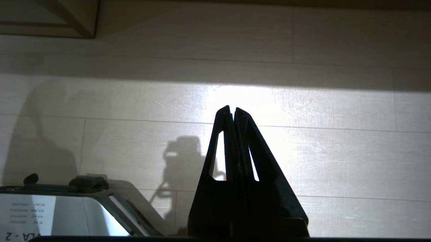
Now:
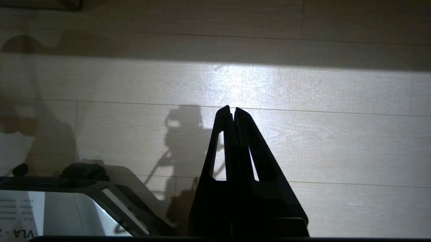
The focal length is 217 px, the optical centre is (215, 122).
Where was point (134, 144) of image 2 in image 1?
[137, 159]
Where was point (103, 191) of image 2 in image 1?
[110, 197]
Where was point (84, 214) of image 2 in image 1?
[91, 218]
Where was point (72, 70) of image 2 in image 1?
[83, 90]
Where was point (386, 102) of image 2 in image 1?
[372, 119]
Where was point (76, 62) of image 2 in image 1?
[87, 83]
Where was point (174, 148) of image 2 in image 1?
[176, 162]
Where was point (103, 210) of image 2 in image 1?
[110, 214]
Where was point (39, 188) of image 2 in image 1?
[50, 193]
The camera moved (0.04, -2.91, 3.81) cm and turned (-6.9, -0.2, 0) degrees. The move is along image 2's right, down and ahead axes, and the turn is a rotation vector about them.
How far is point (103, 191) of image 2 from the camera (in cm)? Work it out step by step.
In image 1: (110, 197)
Lens distortion: small
Corrected for the turn = (110, 197) rotated by (6.9, 0.2, 0) degrees = (114, 169)
Parallax in y = 169 - 191 = -22 px
Pixels from centre = 169 - 122 = 47 px
Depth = (focal length · move down - pixels from centre · move ahead) / parallax = (217 · (-2.91) - 47 · 3.81) / (-22) = (-631.47 - 179.07) / (-22) = -810.54 / (-22) = 36.8 cm
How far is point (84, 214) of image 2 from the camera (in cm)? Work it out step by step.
In image 1: (91, 218)
Lens distortion: small
Corrected for the turn = (91, 218) rotated by (6.9, 0.2, 0) degrees = (97, 188)
Parallax in y = 188 - 214 = -26 px
Pixels from centre = 188 - 122 = 66 px
Depth = (focal length · move down - pixels from centre · move ahead) / parallax = (217 · (-2.91) - 66 · 3.81) / (-26) = (-631.47 - 251.46) / (-26) = -882.93 / (-26) = 34.0 cm
